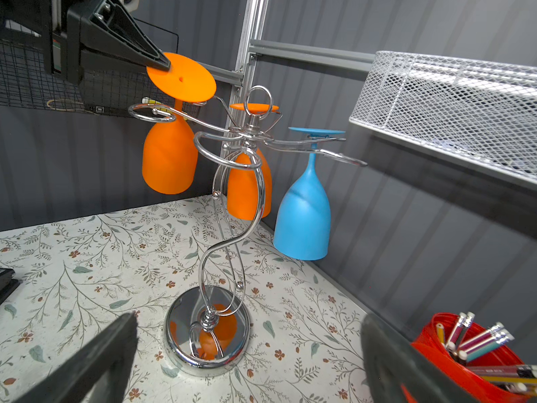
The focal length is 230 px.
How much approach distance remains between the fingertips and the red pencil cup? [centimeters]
7.1
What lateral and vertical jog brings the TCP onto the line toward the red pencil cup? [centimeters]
26.2 to the right and 20.7 down
